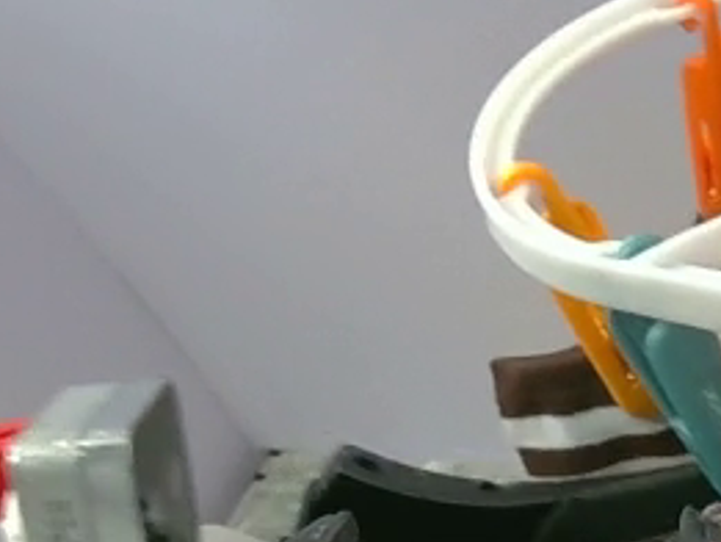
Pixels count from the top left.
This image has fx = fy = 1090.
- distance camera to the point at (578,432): 27.4cm
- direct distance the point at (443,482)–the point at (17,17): 65.4cm
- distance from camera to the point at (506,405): 28.5cm
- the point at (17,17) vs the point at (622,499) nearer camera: the point at (622,499)
